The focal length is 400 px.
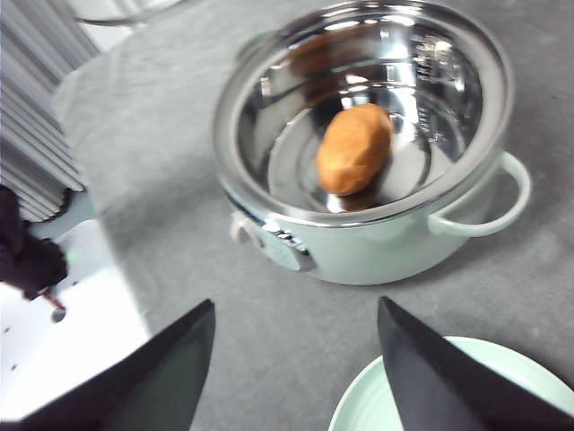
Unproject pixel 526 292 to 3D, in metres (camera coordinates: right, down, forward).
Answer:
(0.198, 0.066, 0.349)

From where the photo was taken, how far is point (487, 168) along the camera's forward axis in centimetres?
27.7

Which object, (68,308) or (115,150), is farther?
(115,150)

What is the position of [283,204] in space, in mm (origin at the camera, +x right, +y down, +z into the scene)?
(-8, -8, 300)

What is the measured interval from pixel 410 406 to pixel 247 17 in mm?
660

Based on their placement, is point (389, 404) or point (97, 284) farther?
point (97, 284)

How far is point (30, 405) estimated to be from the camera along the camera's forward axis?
1.364ft

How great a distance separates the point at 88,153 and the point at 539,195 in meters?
0.570

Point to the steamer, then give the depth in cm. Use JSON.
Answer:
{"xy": [376, 180], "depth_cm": 38.8}

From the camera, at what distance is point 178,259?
458mm

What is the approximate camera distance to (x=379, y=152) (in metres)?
0.360

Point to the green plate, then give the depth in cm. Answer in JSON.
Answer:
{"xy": [369, 400], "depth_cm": 33.0}

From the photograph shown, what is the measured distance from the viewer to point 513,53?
475 mm

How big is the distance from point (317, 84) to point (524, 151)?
8.65 inches

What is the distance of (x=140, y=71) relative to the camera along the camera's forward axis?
649 millimetres

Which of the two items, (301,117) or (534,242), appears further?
(301,117)

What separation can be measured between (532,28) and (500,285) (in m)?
0.330

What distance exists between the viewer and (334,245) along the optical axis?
0.297m

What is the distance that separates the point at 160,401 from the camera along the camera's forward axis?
0.085m

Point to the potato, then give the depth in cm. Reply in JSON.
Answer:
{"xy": [354, 148], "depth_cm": 34.5}
